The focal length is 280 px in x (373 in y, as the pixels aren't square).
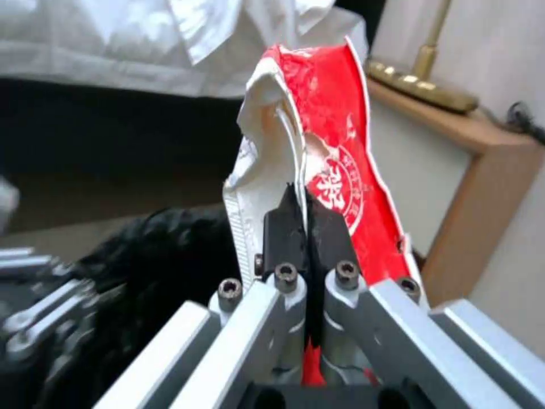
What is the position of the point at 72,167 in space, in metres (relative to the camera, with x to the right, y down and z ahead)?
(-0.417, -0.058, 0.569)

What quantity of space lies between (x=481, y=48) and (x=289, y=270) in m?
0.80

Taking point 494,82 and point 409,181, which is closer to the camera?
point 409,181

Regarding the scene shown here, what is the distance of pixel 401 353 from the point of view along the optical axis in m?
0.07

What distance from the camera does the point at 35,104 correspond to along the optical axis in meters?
0.49

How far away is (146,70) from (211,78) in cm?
12.0

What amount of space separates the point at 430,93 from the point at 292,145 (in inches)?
19.57

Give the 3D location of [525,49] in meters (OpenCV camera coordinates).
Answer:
(0.536, -0.250, 0.591)

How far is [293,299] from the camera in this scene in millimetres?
90

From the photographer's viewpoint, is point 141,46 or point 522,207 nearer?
point 141,46

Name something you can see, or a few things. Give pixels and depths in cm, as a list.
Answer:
- carton (329, 154): 15.4 cm

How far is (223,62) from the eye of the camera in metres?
0.53

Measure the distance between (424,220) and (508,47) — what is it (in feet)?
1.38

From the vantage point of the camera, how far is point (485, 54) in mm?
648

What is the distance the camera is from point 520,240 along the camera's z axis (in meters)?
0.62

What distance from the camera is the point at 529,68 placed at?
58.8cm

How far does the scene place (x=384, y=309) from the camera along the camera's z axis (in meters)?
0.07

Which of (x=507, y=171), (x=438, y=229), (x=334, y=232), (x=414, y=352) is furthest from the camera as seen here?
(x=507, y=171)
